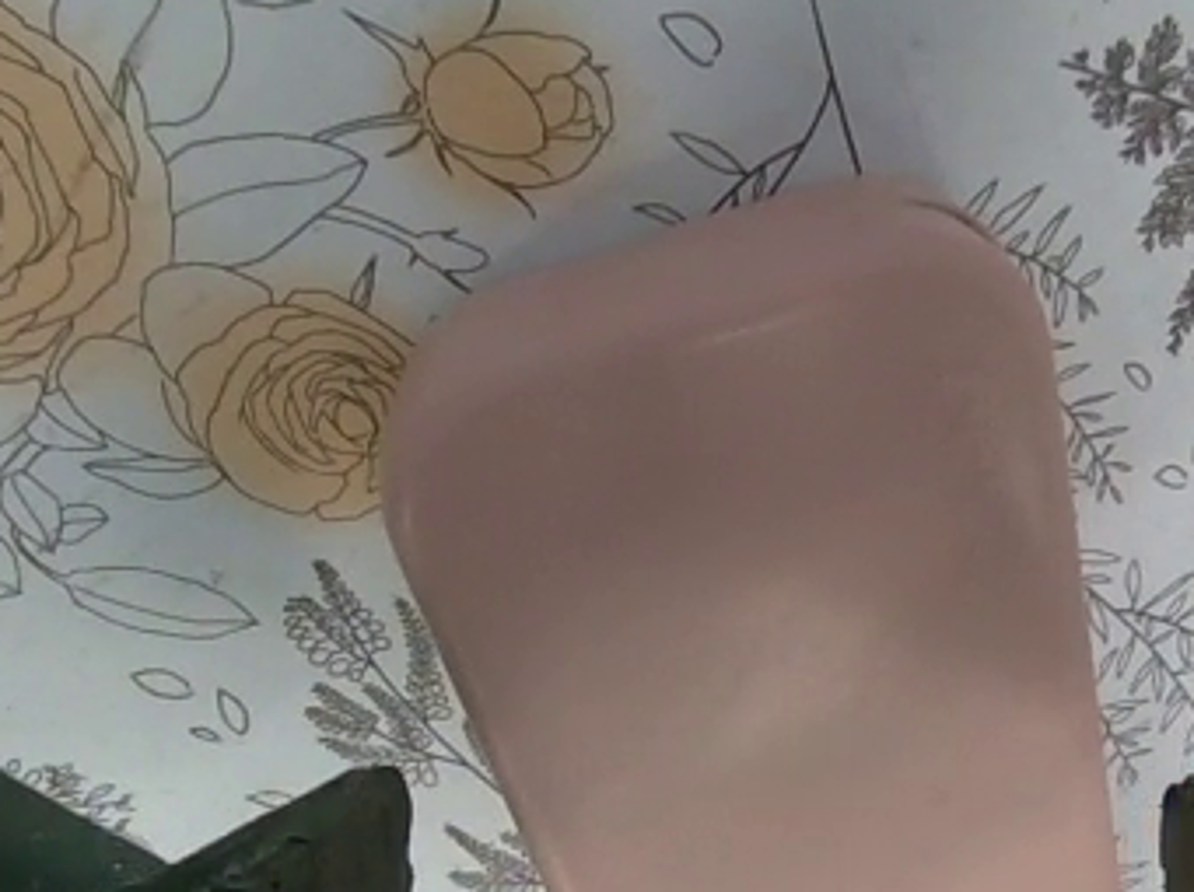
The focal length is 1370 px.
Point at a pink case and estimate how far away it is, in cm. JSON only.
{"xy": [730, 508], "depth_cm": 13.5}
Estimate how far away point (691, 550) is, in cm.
13.6
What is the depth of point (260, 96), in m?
0.135
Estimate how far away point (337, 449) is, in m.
0.155
